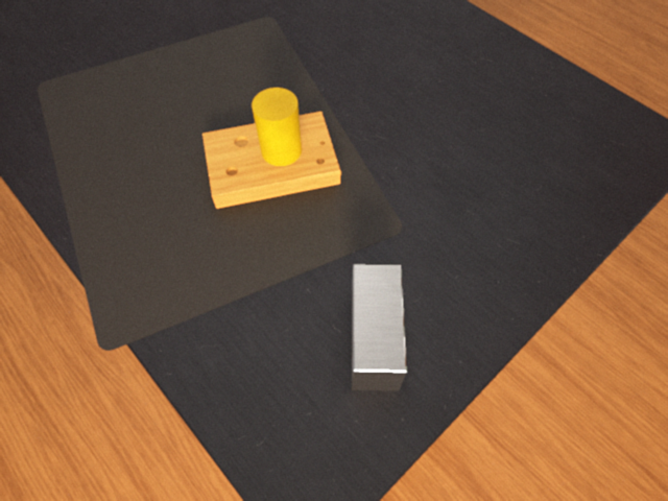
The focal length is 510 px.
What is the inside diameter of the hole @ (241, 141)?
14 mm
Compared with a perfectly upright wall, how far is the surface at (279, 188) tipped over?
1 deg
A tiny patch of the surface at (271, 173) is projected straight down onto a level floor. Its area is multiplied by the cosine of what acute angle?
0 deg
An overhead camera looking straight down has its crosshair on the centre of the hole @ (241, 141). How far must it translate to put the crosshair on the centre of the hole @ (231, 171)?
36 mm
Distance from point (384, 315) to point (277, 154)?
184 mm
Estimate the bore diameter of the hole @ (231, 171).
11 mm
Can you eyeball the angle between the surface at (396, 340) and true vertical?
90 deg
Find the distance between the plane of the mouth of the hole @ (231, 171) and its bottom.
5 mm
